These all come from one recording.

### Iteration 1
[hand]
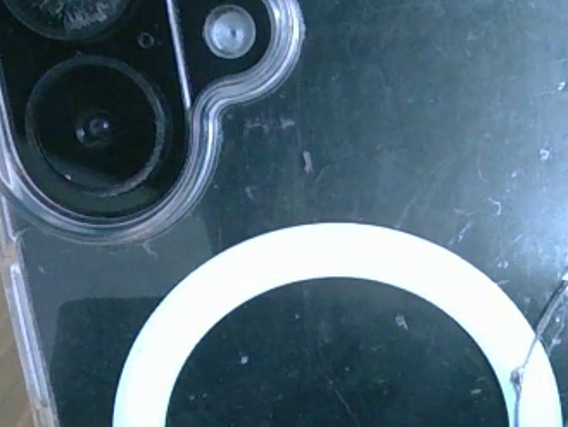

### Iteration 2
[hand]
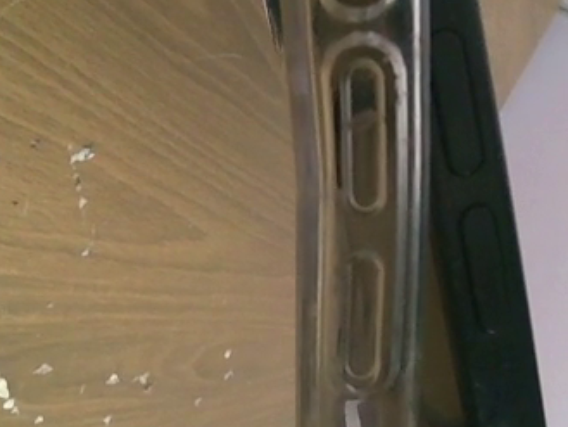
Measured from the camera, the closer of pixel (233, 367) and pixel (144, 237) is pixel (144, 237).
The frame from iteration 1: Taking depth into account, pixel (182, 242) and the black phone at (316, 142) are 19 mm apart.
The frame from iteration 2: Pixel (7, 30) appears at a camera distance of 173 mm.
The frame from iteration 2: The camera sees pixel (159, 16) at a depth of 214 mm.
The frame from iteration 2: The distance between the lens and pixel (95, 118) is 212 mm.
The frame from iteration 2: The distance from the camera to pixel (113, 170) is 231 mm.
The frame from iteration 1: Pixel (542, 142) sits 75 mm from the camera.
